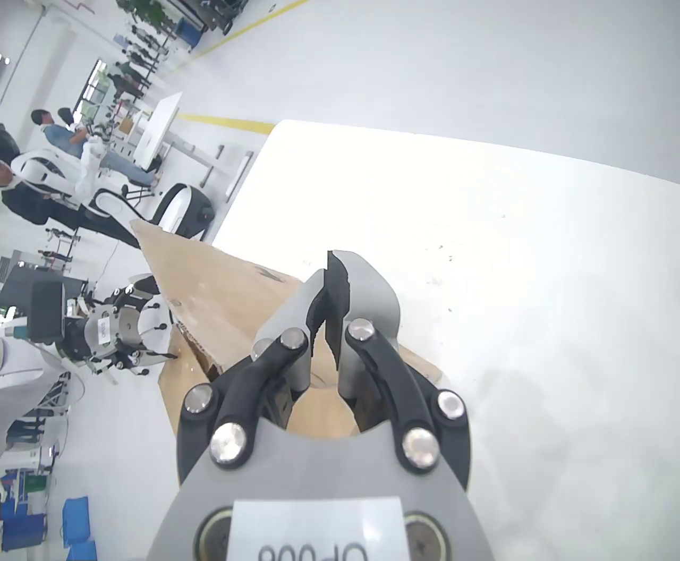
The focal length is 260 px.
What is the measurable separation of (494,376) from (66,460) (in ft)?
16.517

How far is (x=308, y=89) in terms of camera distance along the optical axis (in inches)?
73.40

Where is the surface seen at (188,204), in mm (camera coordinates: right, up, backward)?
(-1138, 517, -1992)

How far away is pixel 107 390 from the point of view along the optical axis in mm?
2556

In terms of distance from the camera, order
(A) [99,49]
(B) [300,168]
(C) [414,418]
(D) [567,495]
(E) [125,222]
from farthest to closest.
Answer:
(A) [99,49]
(E) [125,222]
(B) [300,168]
(D) [567,495]
(C) [414,418]

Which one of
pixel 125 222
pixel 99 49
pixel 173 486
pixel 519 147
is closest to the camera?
pixel 519 147

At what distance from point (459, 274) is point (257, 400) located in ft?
0.967

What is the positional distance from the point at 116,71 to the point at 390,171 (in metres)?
6.509

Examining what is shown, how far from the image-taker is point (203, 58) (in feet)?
13.060

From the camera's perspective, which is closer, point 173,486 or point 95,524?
point 173,486

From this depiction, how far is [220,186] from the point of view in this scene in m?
2.296

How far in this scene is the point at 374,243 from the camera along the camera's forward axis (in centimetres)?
39.9

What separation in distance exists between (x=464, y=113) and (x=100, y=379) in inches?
162.14

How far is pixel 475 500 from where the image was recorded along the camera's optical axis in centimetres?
23.5

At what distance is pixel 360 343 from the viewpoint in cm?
8.2

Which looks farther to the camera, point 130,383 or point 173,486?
point 130,383

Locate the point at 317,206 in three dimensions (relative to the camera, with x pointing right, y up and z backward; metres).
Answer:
(-0.032, 0.126, -0.514)

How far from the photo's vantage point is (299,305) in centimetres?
10.0

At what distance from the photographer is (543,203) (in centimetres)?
26.5

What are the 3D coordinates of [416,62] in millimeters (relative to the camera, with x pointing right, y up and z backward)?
(441, 1093, -1291)

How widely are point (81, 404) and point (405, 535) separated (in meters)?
4.634

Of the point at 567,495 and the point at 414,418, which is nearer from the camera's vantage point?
the point at 414,418

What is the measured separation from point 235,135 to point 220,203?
731mm
